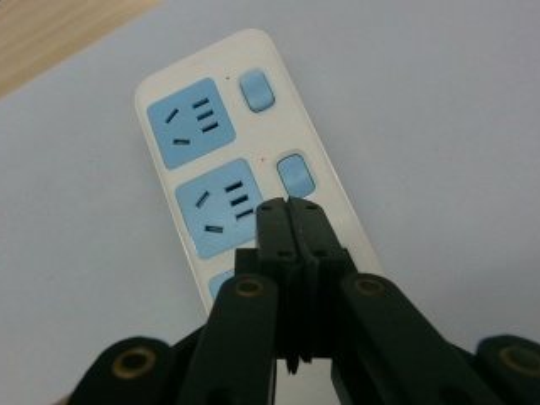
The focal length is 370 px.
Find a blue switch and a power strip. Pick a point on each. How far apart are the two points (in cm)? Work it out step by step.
Blue switch: pixel (255, 86), depth ≈ 16.2 cm
Power strip: pixel (237, 151), depth ≈ 15.8 cm
Difference in the image plane ≈ 3.0 cm
Depth difference = 16.2 - 15.8 = 0.4 cm
Straight-line distance = sqrt(difference in the image plane^2 + depth difference^2) = sqrt(3.0^2 + 0.4^2) = 3.0 cm
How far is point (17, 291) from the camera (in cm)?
19.8
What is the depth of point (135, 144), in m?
0.20
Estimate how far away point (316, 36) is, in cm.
19.4
